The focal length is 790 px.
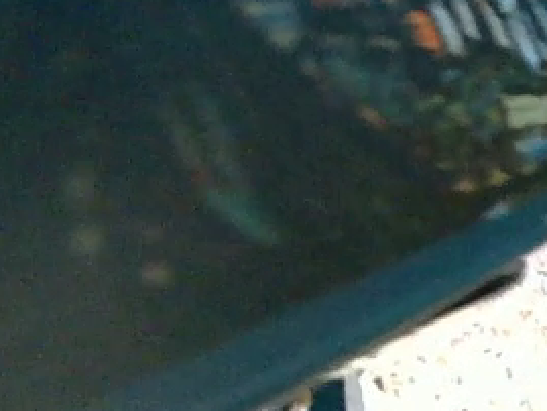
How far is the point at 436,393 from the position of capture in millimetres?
150

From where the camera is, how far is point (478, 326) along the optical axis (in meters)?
0.166

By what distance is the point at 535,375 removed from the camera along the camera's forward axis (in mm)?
173

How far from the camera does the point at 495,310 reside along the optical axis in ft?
0.566

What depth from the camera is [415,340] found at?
15.2 centimetres
